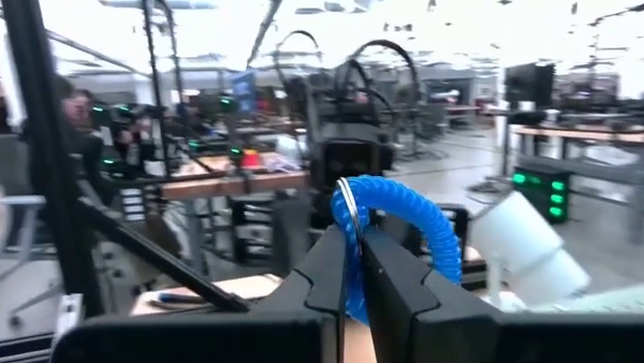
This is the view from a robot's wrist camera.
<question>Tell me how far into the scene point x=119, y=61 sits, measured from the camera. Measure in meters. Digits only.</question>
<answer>4.131</answer>
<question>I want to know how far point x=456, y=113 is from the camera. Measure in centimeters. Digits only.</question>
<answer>493.4</answer>
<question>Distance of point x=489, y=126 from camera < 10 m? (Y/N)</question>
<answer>Y</answer>
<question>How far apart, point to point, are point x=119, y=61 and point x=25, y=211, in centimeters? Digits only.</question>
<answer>324.2</answer>
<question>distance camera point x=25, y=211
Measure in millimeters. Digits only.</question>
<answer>1511</answer>
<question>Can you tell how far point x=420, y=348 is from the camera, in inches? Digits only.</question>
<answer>2.3</answer>
